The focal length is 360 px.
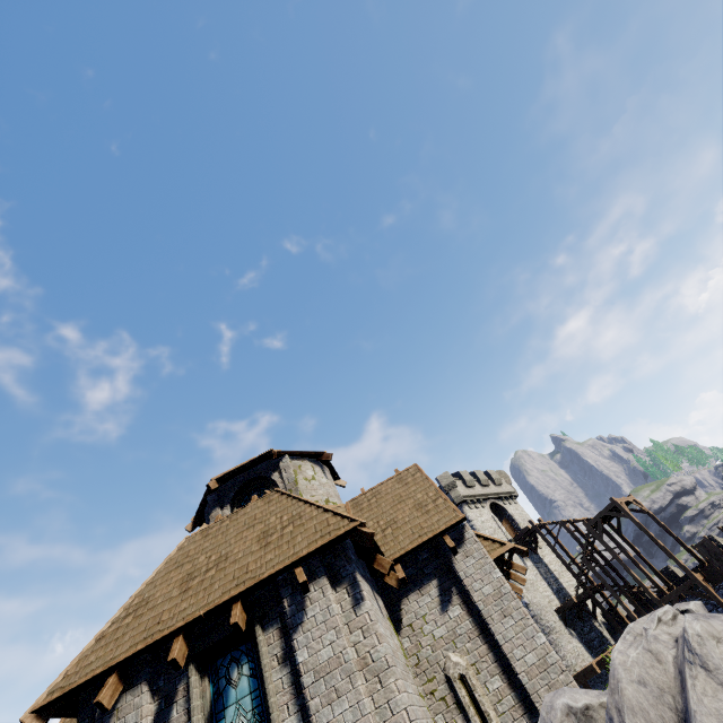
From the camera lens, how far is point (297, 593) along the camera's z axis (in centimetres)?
735

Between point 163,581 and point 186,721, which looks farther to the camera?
point 163,581

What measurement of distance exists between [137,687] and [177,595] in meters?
1.60

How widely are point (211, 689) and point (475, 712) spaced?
218 inches

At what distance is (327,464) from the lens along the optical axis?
16094mm

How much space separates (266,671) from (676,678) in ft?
20.7

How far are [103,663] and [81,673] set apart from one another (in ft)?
1.38

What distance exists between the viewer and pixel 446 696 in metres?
8.12

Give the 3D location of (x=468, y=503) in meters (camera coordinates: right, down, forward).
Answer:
(10.47, 13.90, 35.44)

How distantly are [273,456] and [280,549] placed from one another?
5863mm

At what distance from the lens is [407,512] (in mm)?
11383

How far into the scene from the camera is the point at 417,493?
1210 cm

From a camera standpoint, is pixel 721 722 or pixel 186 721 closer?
pixel 721 722

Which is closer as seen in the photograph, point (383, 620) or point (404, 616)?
point (383, 620)

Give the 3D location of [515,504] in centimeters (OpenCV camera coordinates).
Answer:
(1700, 1575, 3984)

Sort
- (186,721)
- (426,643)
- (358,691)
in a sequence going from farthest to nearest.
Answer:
1. (426,643)
2. (186,721)
3. (358,691)

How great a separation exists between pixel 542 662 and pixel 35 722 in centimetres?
1012

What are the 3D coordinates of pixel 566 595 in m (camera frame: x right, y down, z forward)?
(17.85, 20.41, 31.47)

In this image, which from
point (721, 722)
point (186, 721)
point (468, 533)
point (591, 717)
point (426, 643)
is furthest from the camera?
point (468, 533)

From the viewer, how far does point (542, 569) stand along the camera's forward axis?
32.8 meters

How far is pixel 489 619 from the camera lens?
28.6ft

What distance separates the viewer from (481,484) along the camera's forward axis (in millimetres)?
38500

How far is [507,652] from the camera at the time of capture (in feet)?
27.0
